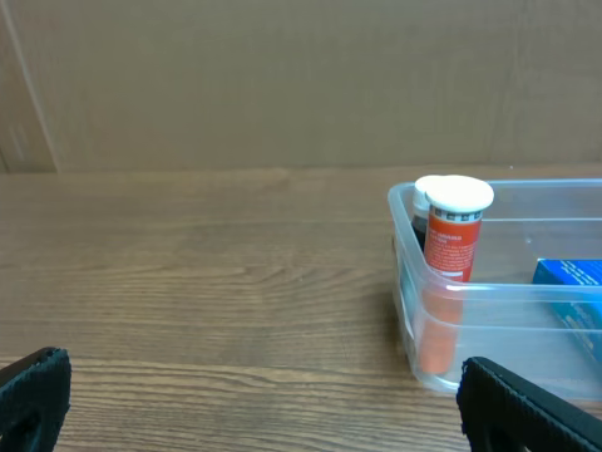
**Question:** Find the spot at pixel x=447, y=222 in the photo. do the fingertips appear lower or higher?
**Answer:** lower

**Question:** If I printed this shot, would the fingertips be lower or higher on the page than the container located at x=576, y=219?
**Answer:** lower

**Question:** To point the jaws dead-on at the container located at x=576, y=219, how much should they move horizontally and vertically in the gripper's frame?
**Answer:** 25.0 cm to the right and 6.4 cm down

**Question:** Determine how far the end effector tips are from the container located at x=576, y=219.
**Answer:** about 34.1 cm

